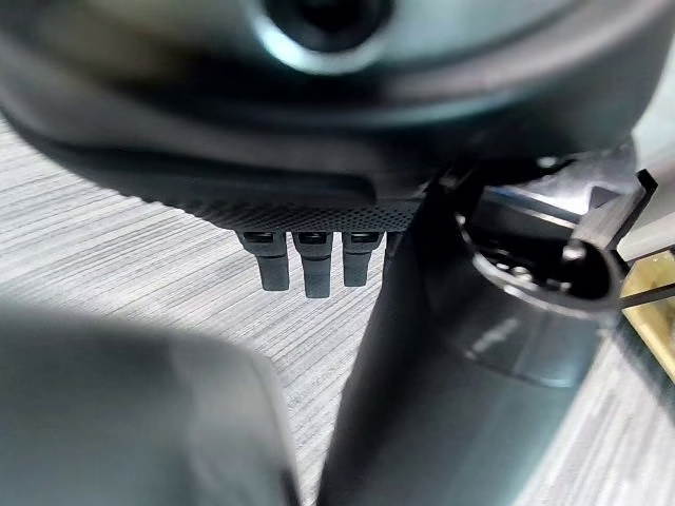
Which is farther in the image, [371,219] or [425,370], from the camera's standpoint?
[371,219]

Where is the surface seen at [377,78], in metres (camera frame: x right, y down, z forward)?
(0.004, -0.027, 0.045)

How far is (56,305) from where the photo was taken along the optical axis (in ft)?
1.43

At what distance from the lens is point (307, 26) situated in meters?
0.04

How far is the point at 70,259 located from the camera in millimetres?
458

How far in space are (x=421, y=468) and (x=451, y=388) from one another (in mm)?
19

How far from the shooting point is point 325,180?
0.204ft

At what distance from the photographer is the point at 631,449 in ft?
2.60

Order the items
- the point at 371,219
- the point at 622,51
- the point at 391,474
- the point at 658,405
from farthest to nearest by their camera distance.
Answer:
the point at 658,405, the point at 371,219, the point at 391,474, the point at 622,51

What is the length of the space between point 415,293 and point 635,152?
0.05 meters

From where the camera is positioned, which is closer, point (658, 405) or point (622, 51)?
point (622, 51)

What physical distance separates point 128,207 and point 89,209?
5.1cm

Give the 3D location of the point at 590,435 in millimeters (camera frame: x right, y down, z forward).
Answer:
(565, 405, 755)

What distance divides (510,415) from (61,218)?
2.050ft

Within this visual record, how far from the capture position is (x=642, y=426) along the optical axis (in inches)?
32.84

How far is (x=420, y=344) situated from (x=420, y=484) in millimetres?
28

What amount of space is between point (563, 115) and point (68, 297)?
585mm

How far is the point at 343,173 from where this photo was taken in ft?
0.20

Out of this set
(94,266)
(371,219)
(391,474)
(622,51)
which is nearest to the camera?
(622,51)

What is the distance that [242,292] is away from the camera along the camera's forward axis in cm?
53.5

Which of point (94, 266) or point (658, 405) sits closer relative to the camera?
point (94, 266)

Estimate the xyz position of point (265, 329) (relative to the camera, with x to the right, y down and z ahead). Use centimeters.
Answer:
(-14.5, 10.6, 53.1)

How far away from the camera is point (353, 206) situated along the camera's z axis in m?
0.07
